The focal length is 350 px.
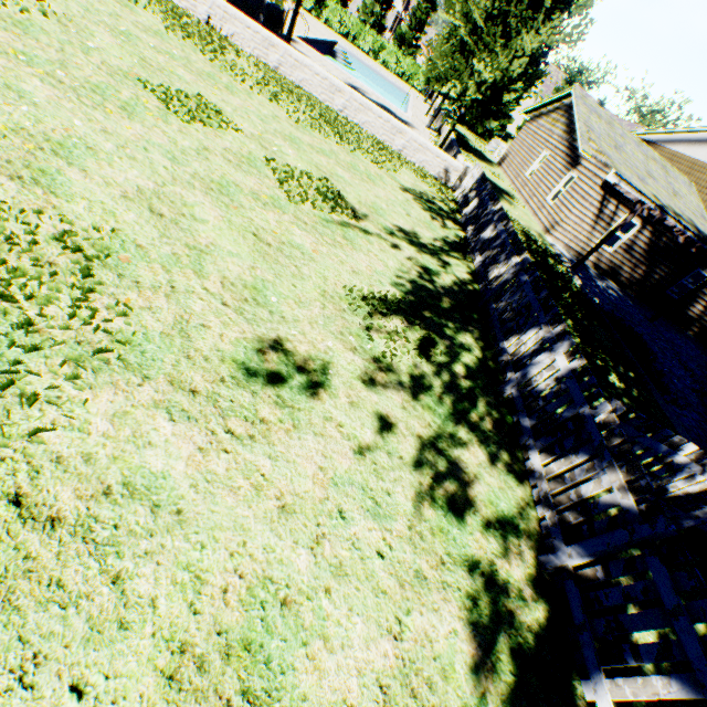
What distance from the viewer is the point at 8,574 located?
1.88 m

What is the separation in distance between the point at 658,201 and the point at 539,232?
5.07m

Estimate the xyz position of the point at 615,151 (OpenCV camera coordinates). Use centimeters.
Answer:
(1400, -1076, 1886)

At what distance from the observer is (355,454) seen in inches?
137

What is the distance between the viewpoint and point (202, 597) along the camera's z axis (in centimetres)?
221

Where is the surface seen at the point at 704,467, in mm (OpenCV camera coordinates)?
(4608, 1502, 4645)

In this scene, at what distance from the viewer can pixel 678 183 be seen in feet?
71.0

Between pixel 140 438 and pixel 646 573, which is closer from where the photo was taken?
pixel 140 438

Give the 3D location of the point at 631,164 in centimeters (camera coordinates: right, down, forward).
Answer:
(1503, -1025, 1912)

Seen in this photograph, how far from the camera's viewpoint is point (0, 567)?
1886mm

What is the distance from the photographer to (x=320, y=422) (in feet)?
11.5

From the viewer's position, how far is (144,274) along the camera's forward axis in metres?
3.64

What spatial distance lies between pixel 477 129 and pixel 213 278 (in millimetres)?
42829

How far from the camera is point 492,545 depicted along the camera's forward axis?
11.7 feet

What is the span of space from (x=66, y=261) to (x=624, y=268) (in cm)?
2210

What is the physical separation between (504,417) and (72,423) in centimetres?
500

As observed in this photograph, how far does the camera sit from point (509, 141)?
5650 cm

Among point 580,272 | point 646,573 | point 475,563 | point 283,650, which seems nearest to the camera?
point 283,650

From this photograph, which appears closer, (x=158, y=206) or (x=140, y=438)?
(x=140, y=438)

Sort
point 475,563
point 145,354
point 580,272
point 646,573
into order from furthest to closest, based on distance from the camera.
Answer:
point 580,272
point 646,573
point 475,563
point 145,354

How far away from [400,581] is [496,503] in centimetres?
166

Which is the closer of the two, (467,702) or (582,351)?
(467,702)

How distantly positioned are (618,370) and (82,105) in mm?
12235
